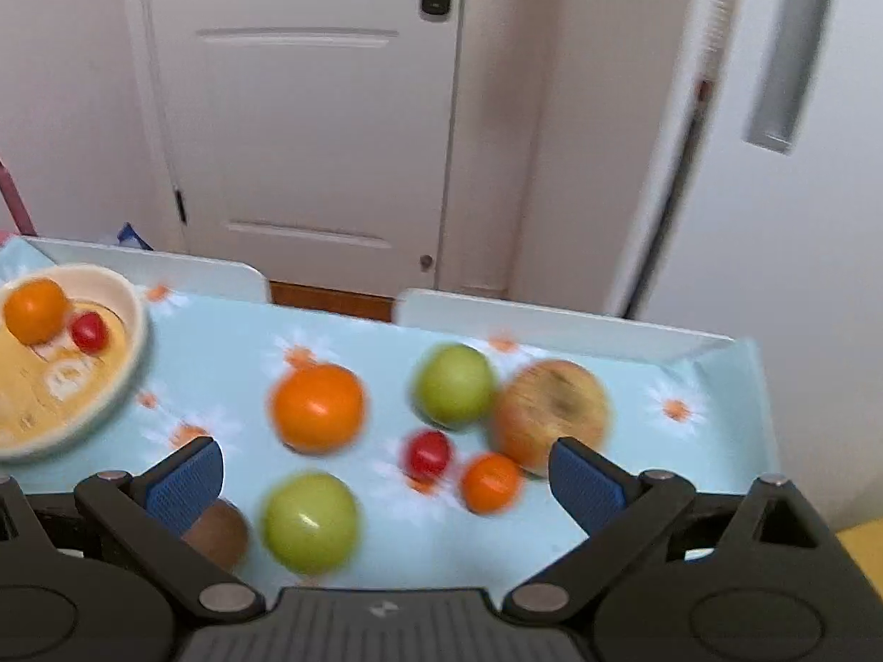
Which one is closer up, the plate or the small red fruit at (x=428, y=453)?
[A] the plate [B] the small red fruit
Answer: [B]
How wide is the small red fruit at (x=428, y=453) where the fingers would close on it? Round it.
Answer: 0.03 m.
